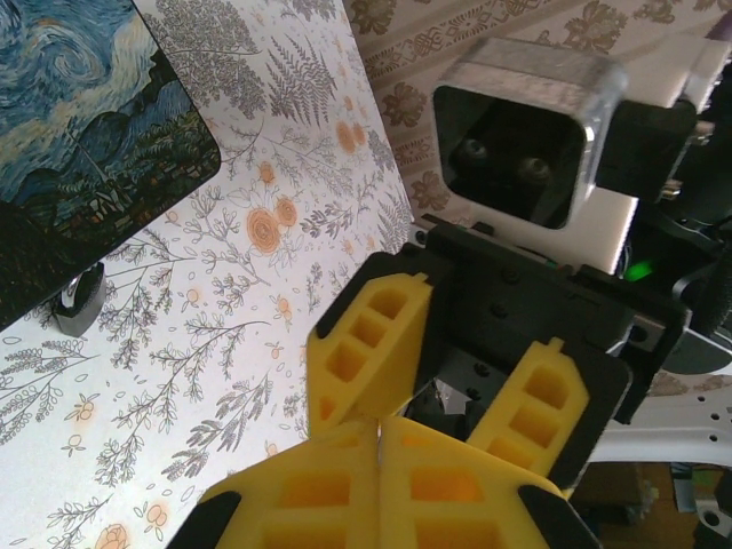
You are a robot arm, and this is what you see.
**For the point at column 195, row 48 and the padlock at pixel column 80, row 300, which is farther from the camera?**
point at column 195, row 48

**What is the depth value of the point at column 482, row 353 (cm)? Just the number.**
16.7

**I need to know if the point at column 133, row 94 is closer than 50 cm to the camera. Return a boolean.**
true

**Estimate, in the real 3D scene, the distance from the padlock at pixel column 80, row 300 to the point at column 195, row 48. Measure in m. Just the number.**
0.234

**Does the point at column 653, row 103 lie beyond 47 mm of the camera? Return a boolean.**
true

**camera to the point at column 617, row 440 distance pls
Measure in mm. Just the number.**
414

